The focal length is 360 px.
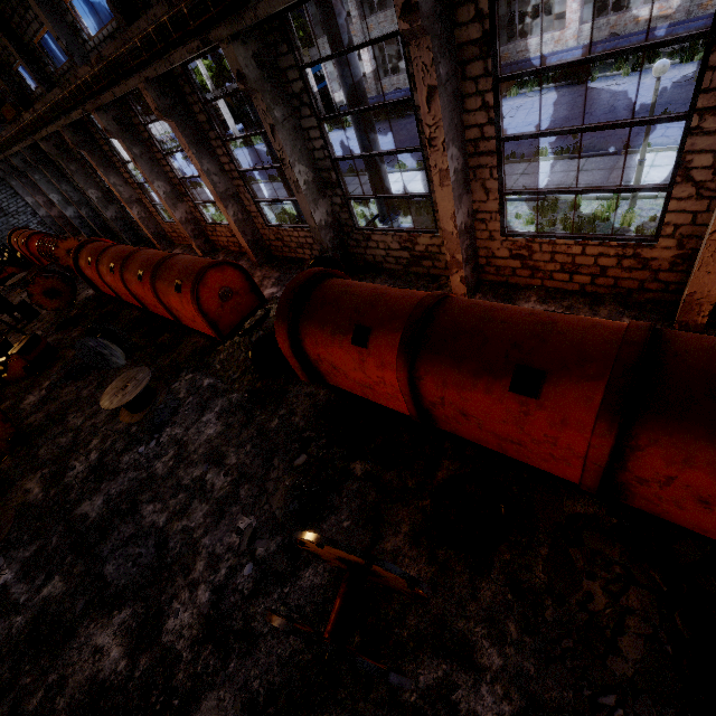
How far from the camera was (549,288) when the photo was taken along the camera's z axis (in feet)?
28.1

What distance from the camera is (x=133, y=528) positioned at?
779cm

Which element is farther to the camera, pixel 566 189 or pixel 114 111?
pixel 114 111

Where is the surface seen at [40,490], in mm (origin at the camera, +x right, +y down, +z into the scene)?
(-8610, 3599, 9719)

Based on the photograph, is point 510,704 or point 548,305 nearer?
point 510,704

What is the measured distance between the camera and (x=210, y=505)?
7.52m

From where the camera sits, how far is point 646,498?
4.78 metres

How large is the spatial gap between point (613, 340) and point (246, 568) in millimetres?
6775

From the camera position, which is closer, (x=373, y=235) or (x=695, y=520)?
(x=695, y=520)

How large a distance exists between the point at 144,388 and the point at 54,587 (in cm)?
493

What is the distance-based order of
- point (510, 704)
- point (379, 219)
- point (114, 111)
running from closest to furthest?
1. point (510, 704)
2. point (379, 219)
3. point (114, 111)

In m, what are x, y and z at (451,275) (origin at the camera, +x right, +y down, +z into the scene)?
(2.35, -2.07, 9.01)

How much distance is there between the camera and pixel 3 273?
26.2 m

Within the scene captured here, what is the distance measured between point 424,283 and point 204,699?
972 centimetres

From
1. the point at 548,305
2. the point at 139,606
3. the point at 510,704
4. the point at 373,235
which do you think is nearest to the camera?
the point at 510,704

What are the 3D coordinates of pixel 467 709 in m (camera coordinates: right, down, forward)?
(1.32, 4.26, 4.33)

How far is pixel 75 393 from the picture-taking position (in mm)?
12602

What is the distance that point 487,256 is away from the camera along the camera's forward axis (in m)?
8.95

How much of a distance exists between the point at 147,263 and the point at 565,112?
19.3 metres

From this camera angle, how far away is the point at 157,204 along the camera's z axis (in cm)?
1809

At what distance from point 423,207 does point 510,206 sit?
10.9 feet

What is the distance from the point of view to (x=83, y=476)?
376 inches

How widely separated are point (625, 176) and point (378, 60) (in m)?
30.6
